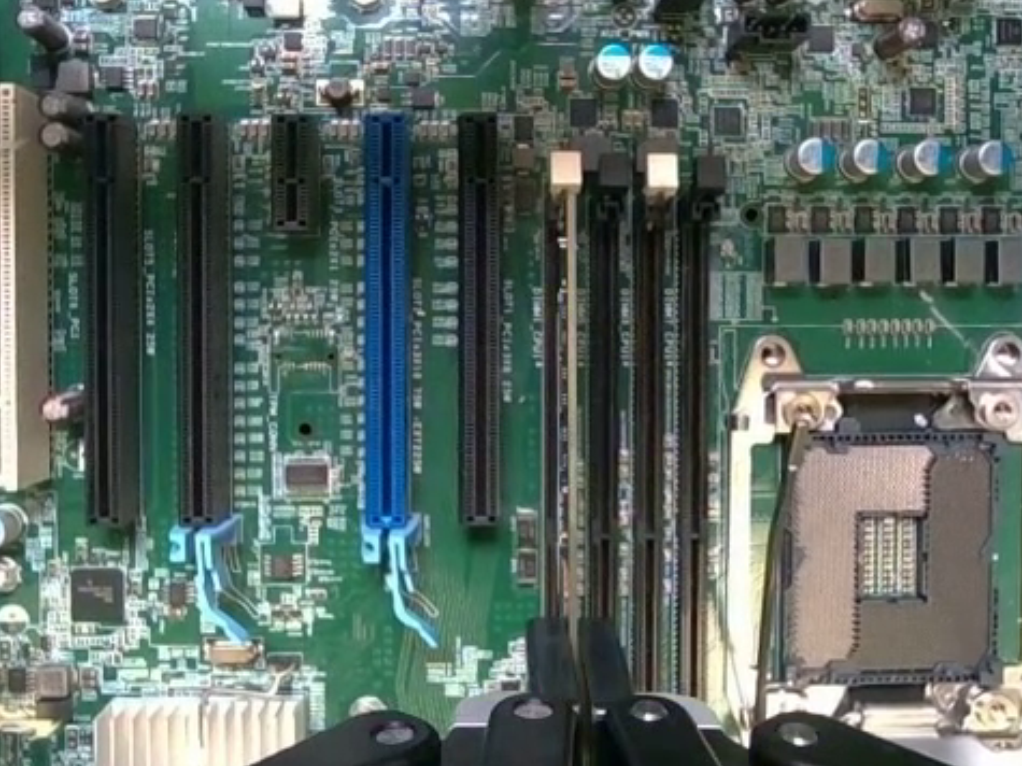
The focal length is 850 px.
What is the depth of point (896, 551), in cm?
19.7
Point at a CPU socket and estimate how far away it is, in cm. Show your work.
Pixel: (885, 547)
Endpoints: (888, 435), (888, 681)
Size in the image = 681 − 435 = 246 px
Real size ≈ 5.7 cm
Distance from the camera = focal length × real size / size in the image = 850 × 5.7 / 246 = 19.7 cm
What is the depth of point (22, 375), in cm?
17.9
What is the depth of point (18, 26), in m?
0.180
